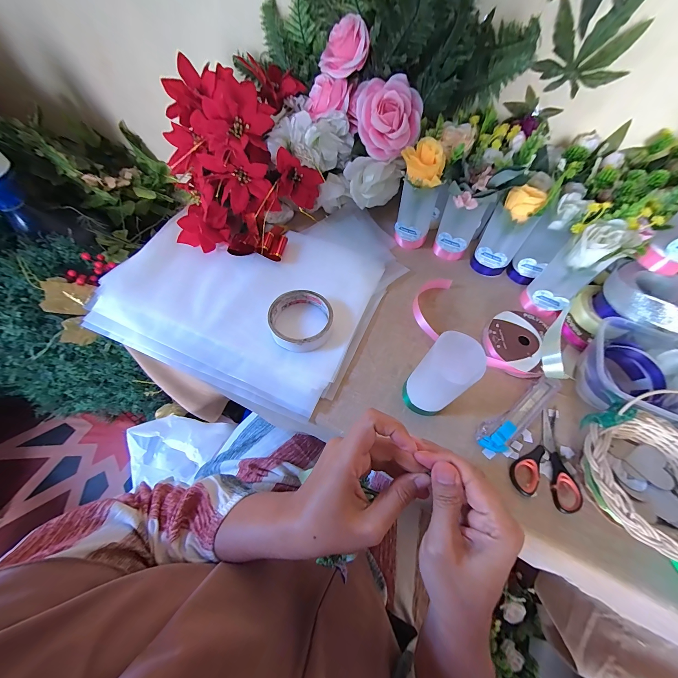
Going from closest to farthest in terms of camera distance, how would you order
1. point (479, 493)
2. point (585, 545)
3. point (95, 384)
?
1. point (479, 493)
2. point (585, 545)
3. point (95, 384)

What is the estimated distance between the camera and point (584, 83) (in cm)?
37.7

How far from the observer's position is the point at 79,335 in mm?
696

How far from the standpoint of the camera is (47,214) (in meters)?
0.774

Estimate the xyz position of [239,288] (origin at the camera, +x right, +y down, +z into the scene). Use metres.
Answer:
(-0.151, -0.077, 0.439)

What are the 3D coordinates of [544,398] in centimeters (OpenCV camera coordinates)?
(26.2, 7.6, 36.8)

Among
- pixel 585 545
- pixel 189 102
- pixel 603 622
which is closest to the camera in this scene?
pixel 585 545

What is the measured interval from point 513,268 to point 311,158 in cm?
36.9

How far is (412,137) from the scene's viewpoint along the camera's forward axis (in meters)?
0.411

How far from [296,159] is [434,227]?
25.0cm

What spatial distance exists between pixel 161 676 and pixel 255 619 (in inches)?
3.32

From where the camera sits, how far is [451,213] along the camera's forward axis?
446 millimetres

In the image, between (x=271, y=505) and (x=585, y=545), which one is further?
(x=585, y=545)

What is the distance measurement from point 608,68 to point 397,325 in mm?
402

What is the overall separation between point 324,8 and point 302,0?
0.034m

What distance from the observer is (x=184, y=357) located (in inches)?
14.98

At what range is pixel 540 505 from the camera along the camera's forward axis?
1.020 feet

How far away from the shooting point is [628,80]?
1.184ft

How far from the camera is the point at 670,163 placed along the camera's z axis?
0.401 meters

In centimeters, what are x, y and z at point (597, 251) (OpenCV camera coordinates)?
(29.2, -9.9, 32.7)

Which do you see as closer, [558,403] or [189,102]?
[558,403]

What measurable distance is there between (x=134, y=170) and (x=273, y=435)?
3.276ft

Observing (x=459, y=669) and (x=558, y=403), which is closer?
(x=459, y=669)
